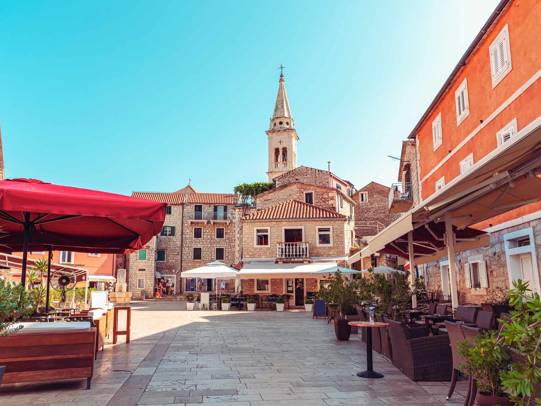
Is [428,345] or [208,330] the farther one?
[208,330]

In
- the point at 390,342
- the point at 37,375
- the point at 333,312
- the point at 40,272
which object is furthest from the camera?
the point at 40,272

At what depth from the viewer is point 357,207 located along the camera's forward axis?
40.4 m

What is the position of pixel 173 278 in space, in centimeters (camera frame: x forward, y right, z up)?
(3727, -877, -683)

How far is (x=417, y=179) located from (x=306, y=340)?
11.2 m

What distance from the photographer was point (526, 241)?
992 cm

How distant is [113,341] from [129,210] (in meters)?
4.94

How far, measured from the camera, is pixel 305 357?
724cm

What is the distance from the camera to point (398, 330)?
18.0 ft

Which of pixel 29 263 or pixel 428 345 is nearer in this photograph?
pixel 428 345

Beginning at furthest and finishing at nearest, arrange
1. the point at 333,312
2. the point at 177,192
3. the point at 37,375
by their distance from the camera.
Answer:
the point at 177,192
the point at 333,312
the point at 37,375

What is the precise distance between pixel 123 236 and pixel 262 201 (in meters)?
24.1

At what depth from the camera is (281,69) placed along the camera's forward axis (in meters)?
55.3

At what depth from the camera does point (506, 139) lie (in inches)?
402

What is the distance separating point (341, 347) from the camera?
8312 millimetres

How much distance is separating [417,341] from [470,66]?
32.5ft

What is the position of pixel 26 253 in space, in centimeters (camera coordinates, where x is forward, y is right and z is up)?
(551, -325, -67)

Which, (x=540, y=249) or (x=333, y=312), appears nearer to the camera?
(x=540, y=249)

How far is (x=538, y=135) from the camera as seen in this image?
3743 millimetres

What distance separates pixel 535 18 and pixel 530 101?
1733 mm

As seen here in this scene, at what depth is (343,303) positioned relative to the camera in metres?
10.4

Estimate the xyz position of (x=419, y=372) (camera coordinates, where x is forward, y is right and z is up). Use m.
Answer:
(5.20, 1.88, -2.15)

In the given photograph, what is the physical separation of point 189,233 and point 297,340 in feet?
97.7
